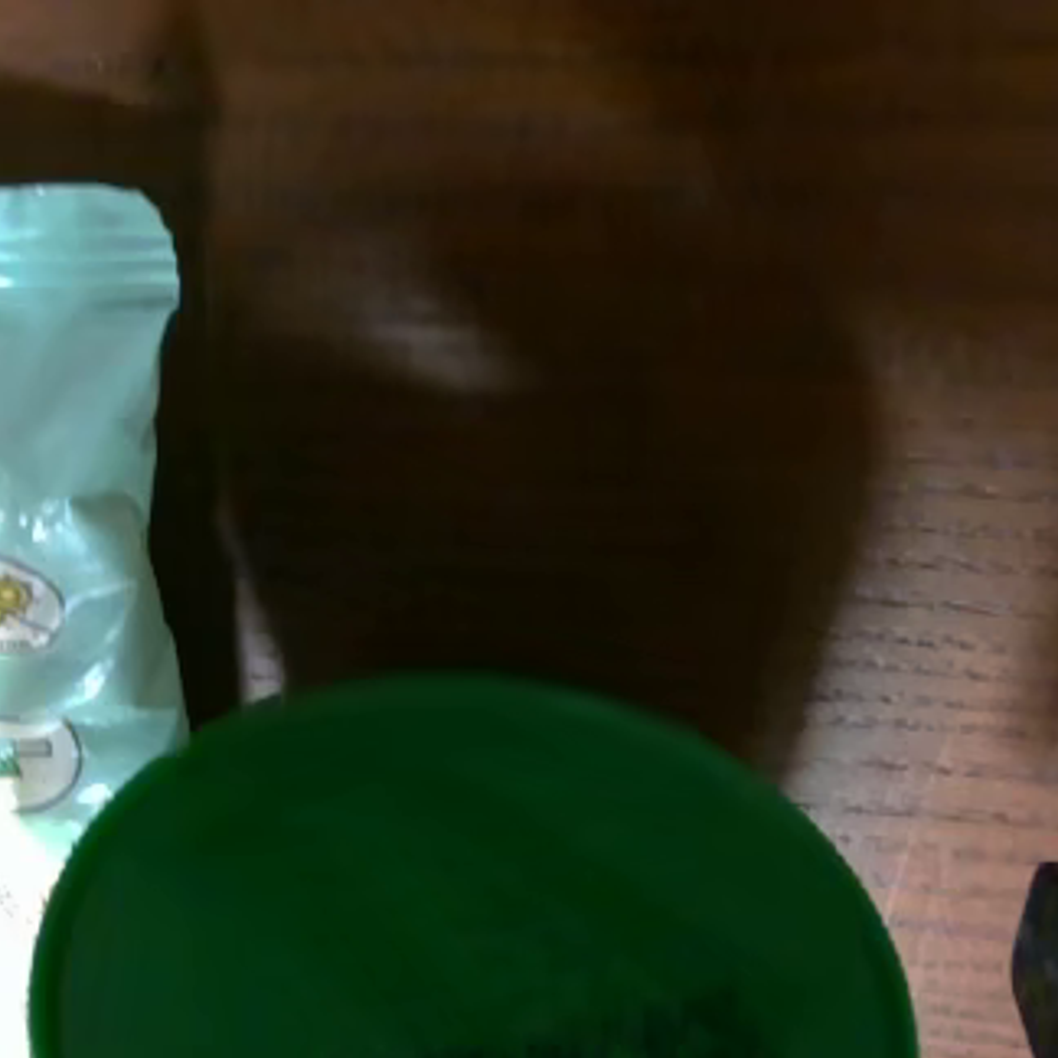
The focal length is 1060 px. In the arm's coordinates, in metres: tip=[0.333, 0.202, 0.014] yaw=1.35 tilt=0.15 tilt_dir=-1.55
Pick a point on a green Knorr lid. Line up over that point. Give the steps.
Green Knorr lid: at (458, 935)
Where the gripper would land: (516, 788)
Error right in the image ≈ 0.001 m
Error up in the image ≈ 0.015 m (measured in the arm's xy plane; from this camera angle, the point appears below the landing spot)
Image right, in the arm's axes = (cos(yaw), sin(yaw)) = (cos(1.35), sin(1.35)) = (0.219, 0.976)
Image up, in the arm's axes = (-sin(yaw), cos(yaw)) = (-0.976, 0.219)
Move = error right × image right + error up × image up = 0.001 × (0.219, 0.976) + 0.015 × (-0.976, 0.219) = (-0.014, 0.004) m
Goal = tip + move = (0.333, 0.202) + (-0.014, 0.004) = (0.319, 0.206) m
Length of the move = √((-0.014)² + 0.004²) = 0.015 m
Lined up to begin with (within 0.02 m)? 0.015 < 0.02, so yes
